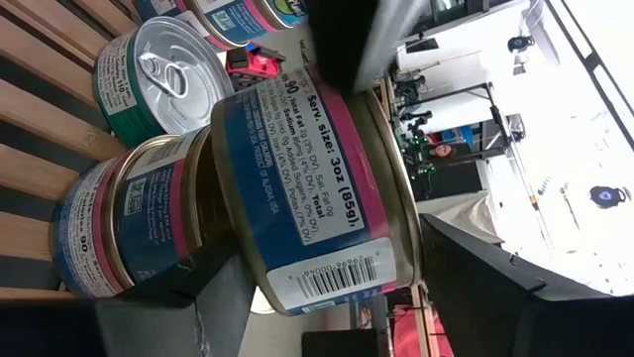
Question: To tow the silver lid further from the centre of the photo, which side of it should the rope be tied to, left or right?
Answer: left

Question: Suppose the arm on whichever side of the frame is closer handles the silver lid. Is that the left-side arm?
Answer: yes

